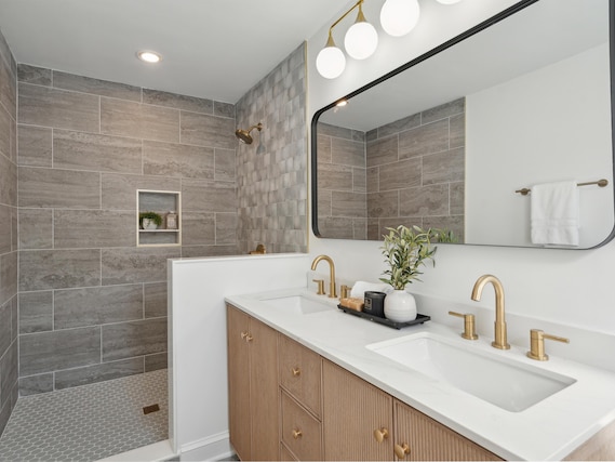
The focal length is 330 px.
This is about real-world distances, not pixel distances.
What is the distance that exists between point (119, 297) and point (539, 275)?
2790 mm

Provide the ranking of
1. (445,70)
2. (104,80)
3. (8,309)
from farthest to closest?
1. (104,80)
2. (8,309)
3. (445,70)

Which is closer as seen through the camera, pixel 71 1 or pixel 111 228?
pixel 71 1

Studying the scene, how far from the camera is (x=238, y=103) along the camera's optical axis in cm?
312

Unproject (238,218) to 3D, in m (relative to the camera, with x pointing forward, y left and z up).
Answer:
(3.16, 0.66, 0.12)

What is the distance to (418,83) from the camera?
144cm

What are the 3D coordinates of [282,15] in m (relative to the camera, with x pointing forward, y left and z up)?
(1.90, 0.14, 1.22)

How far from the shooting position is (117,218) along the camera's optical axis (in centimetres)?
266

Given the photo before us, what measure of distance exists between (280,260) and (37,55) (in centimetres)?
223

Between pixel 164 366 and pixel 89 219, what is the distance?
4.53 feet

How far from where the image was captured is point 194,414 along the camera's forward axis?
172 centimetres

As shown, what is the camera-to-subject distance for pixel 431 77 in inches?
54.5

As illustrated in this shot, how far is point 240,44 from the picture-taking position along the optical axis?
86.1 inches

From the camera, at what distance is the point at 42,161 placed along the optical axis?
241cm

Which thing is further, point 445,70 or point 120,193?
point 120,193

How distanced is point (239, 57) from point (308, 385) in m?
2.18

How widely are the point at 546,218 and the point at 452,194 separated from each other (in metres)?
0.33

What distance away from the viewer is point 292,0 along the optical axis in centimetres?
178

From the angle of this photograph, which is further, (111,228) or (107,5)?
(111,228)

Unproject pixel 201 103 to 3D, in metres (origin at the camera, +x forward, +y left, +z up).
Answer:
(3.01, 0.97, 1.16)

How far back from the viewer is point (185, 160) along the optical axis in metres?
2.94

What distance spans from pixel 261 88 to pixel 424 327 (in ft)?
7.27

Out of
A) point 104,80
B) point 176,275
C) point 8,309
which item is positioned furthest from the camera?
point 104,80
